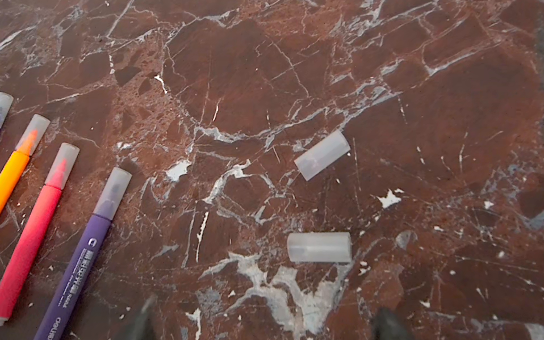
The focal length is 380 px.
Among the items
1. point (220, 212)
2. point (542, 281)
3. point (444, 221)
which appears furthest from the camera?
point (220, 212)

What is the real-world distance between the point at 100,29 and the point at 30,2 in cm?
17.4

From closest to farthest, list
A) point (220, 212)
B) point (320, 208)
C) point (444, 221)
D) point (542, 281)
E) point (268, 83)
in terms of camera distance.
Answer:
point (542, 281)
point (444, 221)
point (320, 208)
point (220, 212)
point (268, 83)

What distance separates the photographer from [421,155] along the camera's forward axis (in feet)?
0.801

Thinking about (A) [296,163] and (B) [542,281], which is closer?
(B) [542,281]

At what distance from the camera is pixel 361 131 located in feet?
0.862

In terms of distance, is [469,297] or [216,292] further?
[216,292]

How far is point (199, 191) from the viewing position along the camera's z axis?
0.944 feet

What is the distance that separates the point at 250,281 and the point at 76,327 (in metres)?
0.130

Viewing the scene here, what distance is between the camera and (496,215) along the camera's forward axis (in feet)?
0.720

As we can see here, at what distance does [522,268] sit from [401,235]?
58 mm

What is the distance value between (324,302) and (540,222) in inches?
4.76

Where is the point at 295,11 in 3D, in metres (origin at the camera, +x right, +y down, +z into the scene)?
(0.020, -0.132, 0.324)

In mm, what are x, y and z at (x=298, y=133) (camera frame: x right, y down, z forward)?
(18, -26, 278)

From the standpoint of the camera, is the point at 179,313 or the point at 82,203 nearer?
the point at 179,313

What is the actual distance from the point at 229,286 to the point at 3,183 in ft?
0.797

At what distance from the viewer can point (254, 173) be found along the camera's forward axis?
0.910ft

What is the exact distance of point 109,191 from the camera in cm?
30.0

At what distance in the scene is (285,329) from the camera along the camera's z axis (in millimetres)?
234

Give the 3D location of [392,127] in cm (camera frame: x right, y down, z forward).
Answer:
(8.0, -2.7, 25.7)

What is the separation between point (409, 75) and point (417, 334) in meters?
0.150

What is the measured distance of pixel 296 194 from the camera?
262 millimetres

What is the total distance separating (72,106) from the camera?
373 mm
